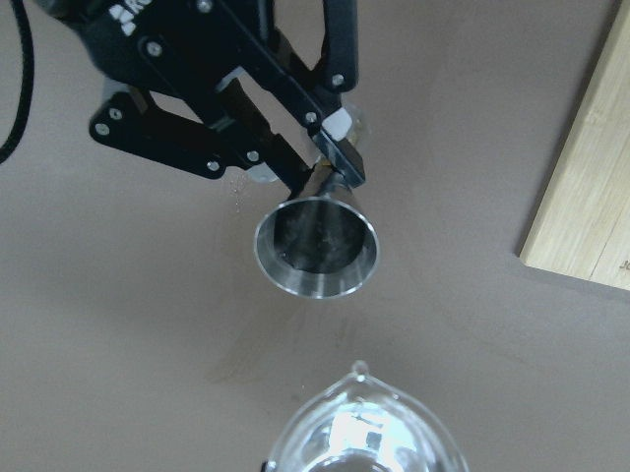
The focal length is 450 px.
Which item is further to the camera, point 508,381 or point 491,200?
point 508,381

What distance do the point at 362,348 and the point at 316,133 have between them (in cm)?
36.8

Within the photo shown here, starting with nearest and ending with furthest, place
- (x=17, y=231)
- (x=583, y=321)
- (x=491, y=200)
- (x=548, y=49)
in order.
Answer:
(x=548, y=49) → (x=491, y=200) → (x=583, y=321) → (x=17, y=231)

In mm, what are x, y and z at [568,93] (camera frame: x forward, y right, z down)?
(400, 222, -124)

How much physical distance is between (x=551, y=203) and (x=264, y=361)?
13.55 inches

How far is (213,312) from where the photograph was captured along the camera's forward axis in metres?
0.510

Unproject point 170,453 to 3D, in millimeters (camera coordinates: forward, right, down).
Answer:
(585, -187, 283)

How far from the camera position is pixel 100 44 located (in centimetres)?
15.6

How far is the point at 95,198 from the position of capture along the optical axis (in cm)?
47.8

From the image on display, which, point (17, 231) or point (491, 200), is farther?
point (17, 231)

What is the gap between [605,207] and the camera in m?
0.412

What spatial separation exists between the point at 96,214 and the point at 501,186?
0.413 m

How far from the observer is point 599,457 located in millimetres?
521

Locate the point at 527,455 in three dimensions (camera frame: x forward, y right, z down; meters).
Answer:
(0.531, 0.247, 0.259)

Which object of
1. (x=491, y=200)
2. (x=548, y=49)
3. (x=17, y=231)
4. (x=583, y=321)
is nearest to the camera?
(x=548, y=49)

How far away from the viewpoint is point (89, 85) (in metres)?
0.440

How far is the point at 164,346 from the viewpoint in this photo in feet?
1.744

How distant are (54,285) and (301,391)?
1.014 ft

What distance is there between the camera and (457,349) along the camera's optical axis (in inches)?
19.46

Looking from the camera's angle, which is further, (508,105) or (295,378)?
(295,378)

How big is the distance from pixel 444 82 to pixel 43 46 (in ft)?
1.239

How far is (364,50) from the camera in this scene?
1.331ft

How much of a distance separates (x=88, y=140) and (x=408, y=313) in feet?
1.230
